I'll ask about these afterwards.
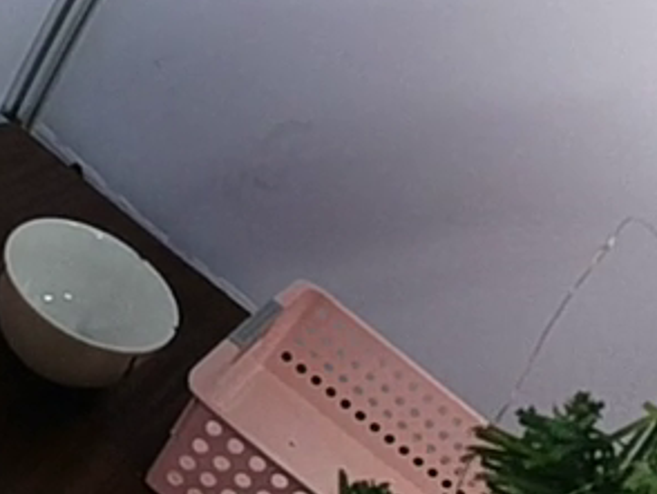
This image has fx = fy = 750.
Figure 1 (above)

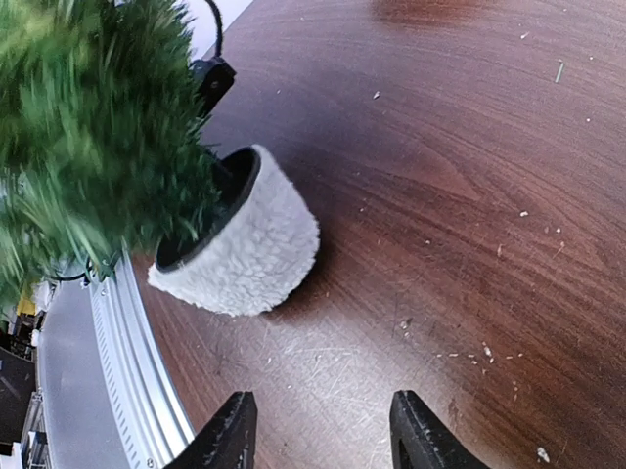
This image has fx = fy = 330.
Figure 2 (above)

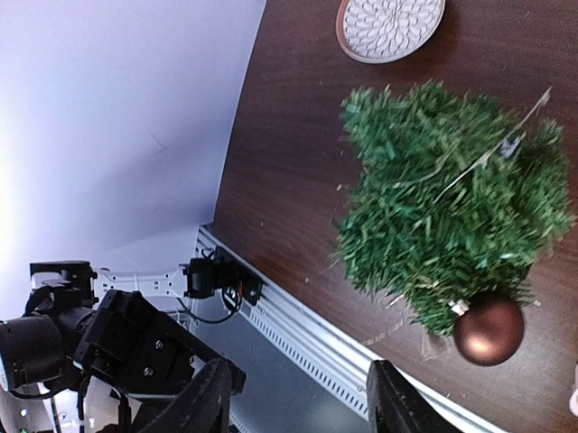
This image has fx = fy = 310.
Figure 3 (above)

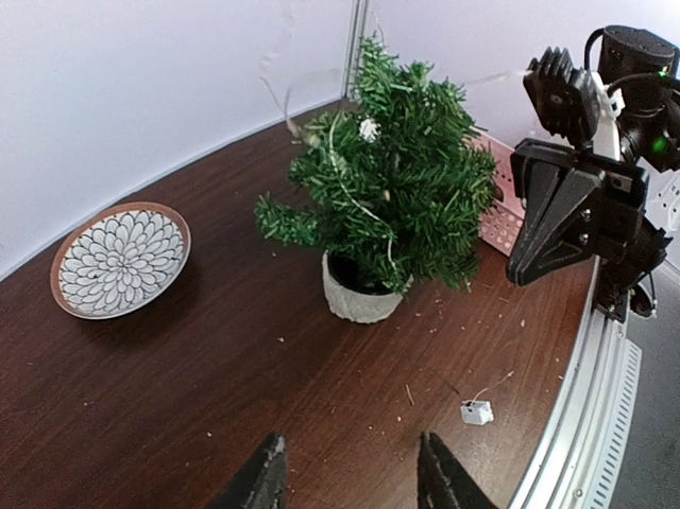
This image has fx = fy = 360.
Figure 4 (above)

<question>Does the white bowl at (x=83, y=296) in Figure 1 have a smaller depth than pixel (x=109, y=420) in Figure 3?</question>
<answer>no</answer>
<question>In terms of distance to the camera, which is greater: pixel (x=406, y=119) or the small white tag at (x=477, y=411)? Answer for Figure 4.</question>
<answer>the small white tag at (x=477, y=411)</answer>
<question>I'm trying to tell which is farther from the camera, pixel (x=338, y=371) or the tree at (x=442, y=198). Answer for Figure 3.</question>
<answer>pixel (x=338, y=371)</answer>
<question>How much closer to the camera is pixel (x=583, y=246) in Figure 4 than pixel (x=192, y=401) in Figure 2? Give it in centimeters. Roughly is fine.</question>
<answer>4 cm</answer>
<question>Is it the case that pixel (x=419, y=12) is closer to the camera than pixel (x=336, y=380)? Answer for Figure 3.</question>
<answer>yes</answer>
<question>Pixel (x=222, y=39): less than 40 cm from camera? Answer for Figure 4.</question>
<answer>no</answer>
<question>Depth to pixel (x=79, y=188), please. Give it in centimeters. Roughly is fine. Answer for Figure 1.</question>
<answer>about 64 cm</answer>
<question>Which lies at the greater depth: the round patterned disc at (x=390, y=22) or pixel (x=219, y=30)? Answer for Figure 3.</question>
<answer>pixel (x=219, y=30)</answer>
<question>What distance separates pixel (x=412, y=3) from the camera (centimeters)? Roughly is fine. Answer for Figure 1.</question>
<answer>about 62 cm</answer>
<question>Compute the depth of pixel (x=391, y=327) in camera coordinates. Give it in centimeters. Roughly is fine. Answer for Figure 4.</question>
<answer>about 42 cm</answer>
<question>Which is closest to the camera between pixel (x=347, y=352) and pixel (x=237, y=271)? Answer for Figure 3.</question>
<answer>pixel (x=347, y=352)</answer>
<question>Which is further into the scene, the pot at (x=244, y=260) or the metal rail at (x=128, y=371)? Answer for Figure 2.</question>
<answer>the metal rail</answer>
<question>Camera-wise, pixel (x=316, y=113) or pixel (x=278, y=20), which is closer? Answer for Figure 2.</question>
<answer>pixel (x=316, y=113)</answer>
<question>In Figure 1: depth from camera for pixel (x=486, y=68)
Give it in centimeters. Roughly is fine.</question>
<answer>about 62 cm</answer>
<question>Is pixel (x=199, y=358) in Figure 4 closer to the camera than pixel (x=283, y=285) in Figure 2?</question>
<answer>no</answer>
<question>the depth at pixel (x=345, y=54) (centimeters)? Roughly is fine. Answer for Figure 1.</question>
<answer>about 64 cm</answer>
